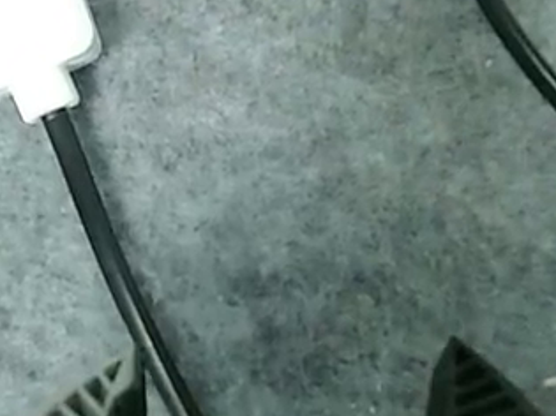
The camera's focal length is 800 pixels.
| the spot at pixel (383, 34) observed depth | 167 mm |
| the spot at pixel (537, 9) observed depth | 169 mm |
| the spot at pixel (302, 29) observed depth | 167 mm |
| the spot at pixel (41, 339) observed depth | 155 mm |
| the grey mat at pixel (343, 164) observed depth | 162 mm |
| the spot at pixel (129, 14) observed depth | 167 mm |
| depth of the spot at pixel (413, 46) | 167 mm |
